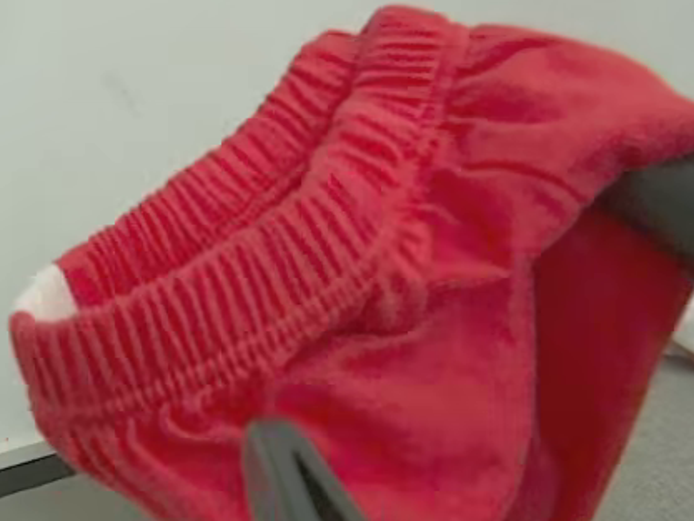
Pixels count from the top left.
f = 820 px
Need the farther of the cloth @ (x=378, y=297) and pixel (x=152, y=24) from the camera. pixel (x=152, y=24)
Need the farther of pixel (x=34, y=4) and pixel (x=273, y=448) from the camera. pixel (x=34, y=4)
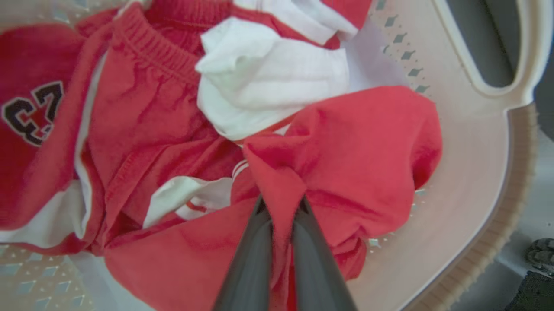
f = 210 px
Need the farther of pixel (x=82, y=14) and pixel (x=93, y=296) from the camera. pixel (x=93, y=296)
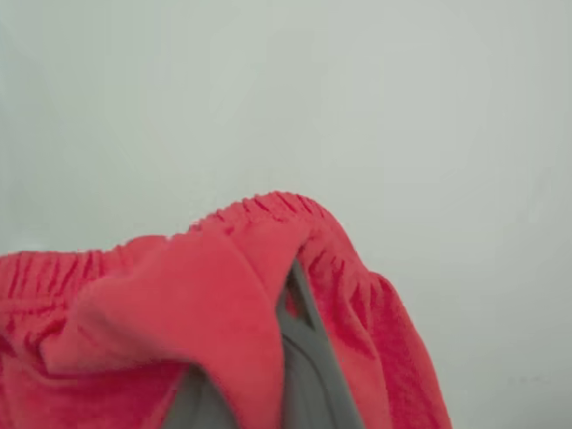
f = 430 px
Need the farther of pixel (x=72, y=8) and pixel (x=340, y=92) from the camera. pixel (x=72, y=8)
